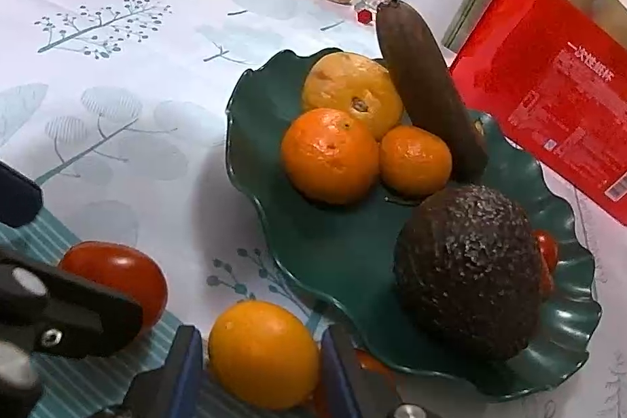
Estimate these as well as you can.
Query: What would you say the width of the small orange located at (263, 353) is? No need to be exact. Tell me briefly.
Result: Around 0.04 metres across.
